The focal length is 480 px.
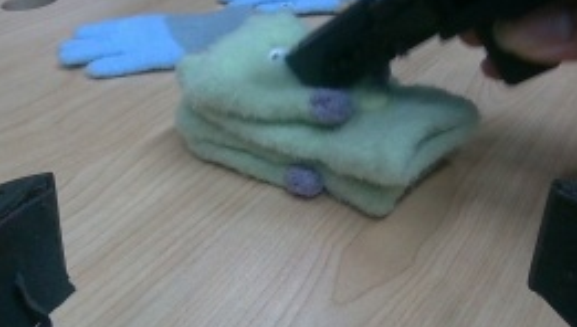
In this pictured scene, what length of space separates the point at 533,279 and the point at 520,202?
0.368 feet

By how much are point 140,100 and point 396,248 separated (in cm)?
16.5

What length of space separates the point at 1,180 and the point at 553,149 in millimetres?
252

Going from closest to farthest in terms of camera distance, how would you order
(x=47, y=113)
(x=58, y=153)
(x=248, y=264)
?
(x=248, y=264) → (x=58, y=153) → (x=47, y=113)

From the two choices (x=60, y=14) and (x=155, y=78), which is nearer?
(x=155, y=78)

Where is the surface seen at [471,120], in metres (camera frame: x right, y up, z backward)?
(0.070, 0.017, -0.192)

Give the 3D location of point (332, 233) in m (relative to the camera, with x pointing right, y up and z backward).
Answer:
(0.016, -0.026, -0.182)

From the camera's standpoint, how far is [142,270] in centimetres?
16.5

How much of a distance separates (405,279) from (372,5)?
95mm

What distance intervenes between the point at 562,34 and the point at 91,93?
231mm

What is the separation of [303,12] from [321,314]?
10.43 inches

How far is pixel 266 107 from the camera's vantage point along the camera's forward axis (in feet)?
0.614

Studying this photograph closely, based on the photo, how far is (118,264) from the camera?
0.548 feet

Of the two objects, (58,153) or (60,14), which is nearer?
(58,153)

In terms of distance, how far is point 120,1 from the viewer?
409 millimetres

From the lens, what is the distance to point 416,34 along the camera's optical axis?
0.522ft

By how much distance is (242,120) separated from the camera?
0.639 ft

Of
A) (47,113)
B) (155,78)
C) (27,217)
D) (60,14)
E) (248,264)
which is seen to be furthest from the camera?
(60,14)

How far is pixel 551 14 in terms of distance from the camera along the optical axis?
0.146 meters

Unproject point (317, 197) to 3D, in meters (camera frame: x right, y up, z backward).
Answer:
(0.011, -0.014, -0.199)

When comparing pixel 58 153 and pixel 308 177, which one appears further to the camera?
pixel 58 153

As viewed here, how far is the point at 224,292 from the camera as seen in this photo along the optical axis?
15.8cm

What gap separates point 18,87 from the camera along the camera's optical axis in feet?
0.917
